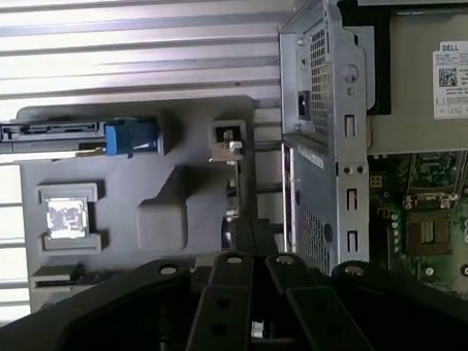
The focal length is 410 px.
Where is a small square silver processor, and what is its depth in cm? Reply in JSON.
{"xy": [66, 213], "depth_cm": 36.3}
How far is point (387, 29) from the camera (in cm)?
20.9
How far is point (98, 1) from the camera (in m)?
0.374
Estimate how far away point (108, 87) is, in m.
0.377
